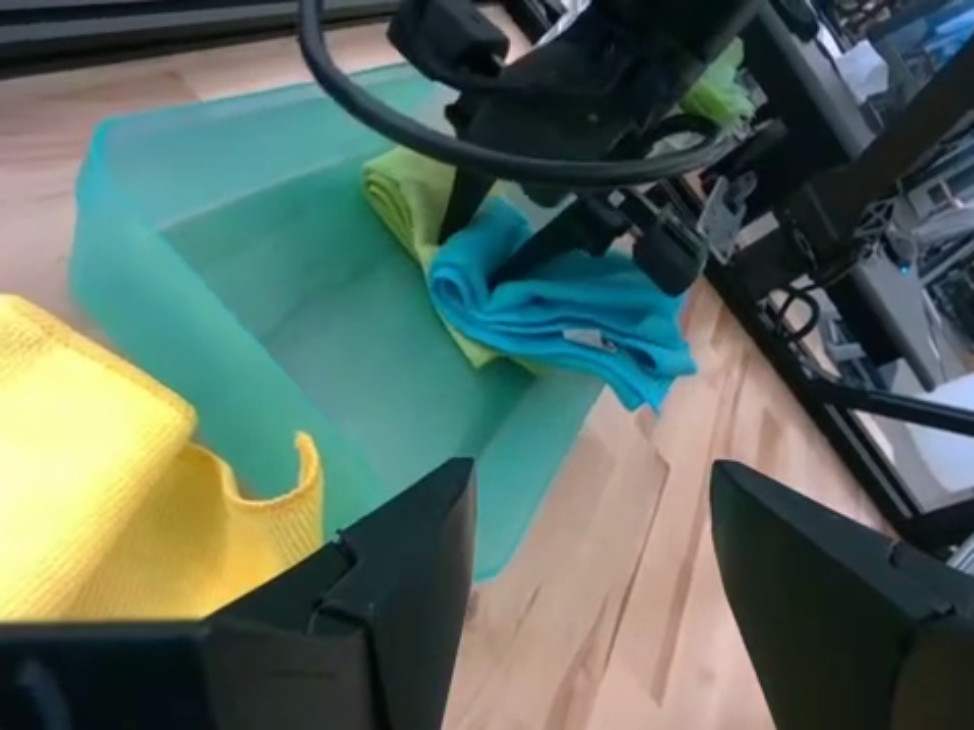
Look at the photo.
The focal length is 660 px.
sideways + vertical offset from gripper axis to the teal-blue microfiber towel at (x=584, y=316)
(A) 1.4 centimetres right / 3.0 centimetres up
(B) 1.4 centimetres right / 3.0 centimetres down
B

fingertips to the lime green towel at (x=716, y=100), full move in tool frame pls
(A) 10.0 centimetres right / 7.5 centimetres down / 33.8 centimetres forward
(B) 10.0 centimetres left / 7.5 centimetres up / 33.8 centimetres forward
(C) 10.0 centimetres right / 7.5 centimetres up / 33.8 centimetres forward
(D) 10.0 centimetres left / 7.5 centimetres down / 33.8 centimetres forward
C

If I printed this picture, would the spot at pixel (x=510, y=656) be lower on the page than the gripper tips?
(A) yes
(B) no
A

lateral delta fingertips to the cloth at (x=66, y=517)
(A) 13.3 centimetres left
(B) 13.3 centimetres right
A

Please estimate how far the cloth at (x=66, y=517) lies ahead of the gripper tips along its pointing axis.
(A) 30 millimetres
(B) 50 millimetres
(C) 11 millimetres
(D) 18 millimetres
B

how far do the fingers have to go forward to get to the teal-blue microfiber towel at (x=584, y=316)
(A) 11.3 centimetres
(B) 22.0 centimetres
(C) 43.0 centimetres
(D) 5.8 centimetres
B

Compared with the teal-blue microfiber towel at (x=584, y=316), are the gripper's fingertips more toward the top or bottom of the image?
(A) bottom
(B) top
A

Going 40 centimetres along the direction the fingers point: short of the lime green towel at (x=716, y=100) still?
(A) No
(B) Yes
A

